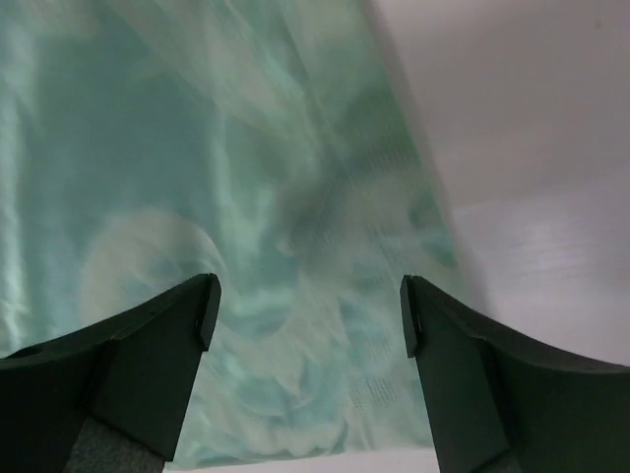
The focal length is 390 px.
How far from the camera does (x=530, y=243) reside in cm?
16.4

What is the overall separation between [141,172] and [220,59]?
72 mm

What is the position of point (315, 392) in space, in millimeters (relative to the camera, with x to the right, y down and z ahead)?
(-5, 96, 232)

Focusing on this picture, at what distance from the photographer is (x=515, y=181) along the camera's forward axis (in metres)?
0.155

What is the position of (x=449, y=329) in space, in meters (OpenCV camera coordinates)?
(0.032, 0.024, 0.097)

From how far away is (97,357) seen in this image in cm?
7.5

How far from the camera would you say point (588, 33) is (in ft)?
0.424

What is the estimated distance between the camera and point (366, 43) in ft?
0.480

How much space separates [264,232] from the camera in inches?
7.54

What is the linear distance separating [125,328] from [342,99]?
0.377 feet

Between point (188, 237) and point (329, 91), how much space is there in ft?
0.350

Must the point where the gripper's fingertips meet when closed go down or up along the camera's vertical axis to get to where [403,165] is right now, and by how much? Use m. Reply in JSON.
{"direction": "up", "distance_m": 0.048}

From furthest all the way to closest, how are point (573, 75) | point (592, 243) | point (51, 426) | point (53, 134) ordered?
point (53, 134), point (592, 243), point (573, 75), point (51, 426)

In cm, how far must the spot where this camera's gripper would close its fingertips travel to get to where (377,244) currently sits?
4.6

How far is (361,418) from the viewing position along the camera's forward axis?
0.232 metres

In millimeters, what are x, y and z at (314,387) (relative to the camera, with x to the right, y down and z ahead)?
(-6, 92, 230)

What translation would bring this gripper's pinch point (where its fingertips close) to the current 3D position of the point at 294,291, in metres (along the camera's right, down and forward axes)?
(-0.009, 0.011, 0.054)

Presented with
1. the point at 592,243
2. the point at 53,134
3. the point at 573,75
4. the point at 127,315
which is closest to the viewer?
the point at 127,315

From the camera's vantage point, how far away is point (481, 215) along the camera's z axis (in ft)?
0.537

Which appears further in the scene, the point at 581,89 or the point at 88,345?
the point at 581,89

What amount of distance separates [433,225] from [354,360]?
0.091m

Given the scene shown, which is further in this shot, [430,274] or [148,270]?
[148,270]

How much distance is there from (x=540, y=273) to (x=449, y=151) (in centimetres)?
6.9

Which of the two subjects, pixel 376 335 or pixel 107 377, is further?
pixel 376 335

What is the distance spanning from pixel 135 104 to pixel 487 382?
0.182 metres

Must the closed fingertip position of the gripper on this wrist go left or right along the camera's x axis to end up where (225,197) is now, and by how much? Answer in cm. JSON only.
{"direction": "left", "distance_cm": 4.2}

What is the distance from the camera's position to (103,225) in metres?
0.214
